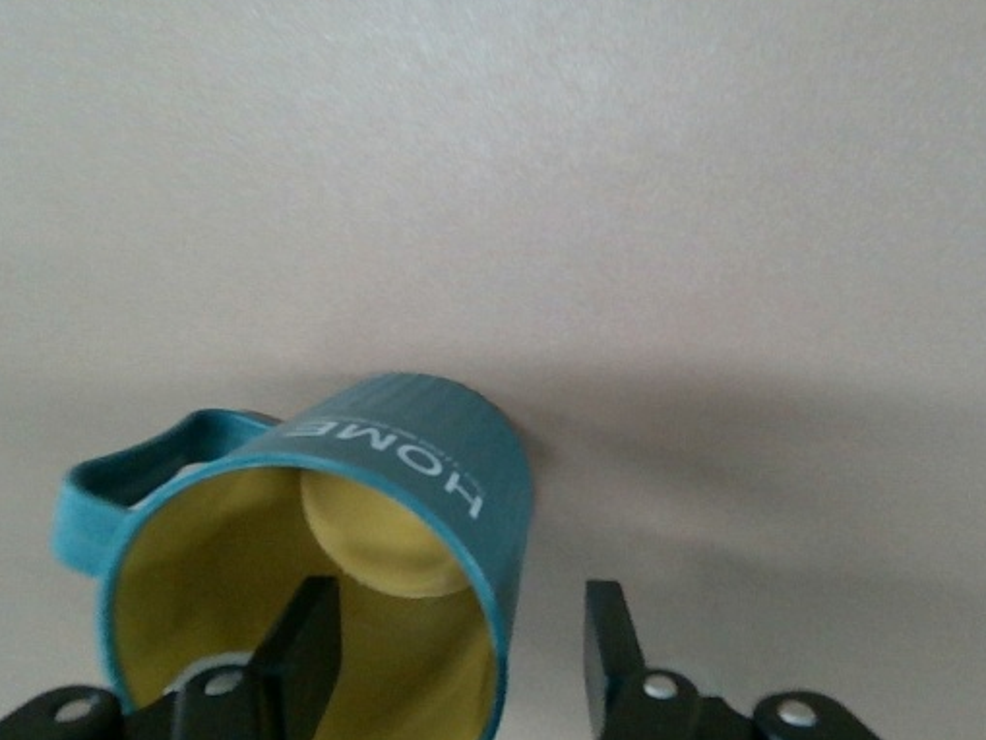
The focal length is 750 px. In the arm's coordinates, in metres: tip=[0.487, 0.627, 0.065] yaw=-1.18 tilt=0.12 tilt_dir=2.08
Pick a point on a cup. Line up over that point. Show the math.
Cup: pixel (392, 489)
Spot straight below the gripper: (504, 511)
Offset right in the image ≈ -0.009 m
Offset up in the image ≈ 0.036 m
Image right, in the arm's axes = (cos(yaw), sin(yaw)) = (cos(-1.18), sin(-1.18)) = (0.381, -0.925)
Image up, in the arm's axes = (-sin(yaw), cos(yaw)) = (0.925, 0.381)
Move = offset right × image right + offset up × image up = -0.009 × (0.381, -0.925) + 0.036 × (0.925, 0.381) = (0.030, 0.022) m
New position = tip + move = (0.487, 0.627) + (0.030, 0.022) = (0.517, 0.649) m
Length of the move = √(0.030² + 0.022²) = 0.037 m
Already lined up (within 0.02 m)? 0.037 ≥ 0.02, so no
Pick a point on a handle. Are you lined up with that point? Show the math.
Handle: pixel (99, 493)
Spot straight below the gripper: (504, 511)
Offset right in the image ≈ -0.077 m
Offset up in the image ≈ 0.029 m
Image right, in the arm's axes = (cos(yaw), sin(yaw)) = (cos(-1.18), sin(-1.18)) = (0.381, -0.925)
Image up, in the arm's axes = (-sin(yaw), cos(yaw)) = (0.925, 0.381)
Move = offset right × image right + offset up × image up = -0.077 × (0.381, -0.925) + 0.029 × (0.925, 0.381) = (-0.003, 0.082) m
New position = tip + move = (0.487, 0.627) + (-0.003, 0.082) = (0.484, 0.709) m
Length of the move = √((-0.003)² + 0.082²) = 0.082 m
Lined up (within 0.02 m)? 0.082 ≥ 0.02, so no
